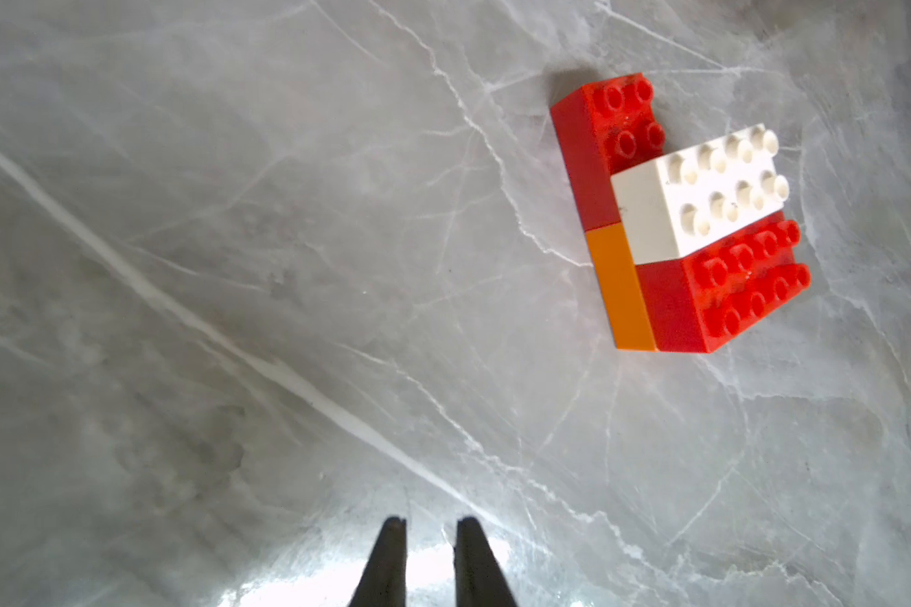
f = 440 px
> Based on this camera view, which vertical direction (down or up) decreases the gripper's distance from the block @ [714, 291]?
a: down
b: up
b
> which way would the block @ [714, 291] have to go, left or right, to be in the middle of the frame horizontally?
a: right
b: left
b
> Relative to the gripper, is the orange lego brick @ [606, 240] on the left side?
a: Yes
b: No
b
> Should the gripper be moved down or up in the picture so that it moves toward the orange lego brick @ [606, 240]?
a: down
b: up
b
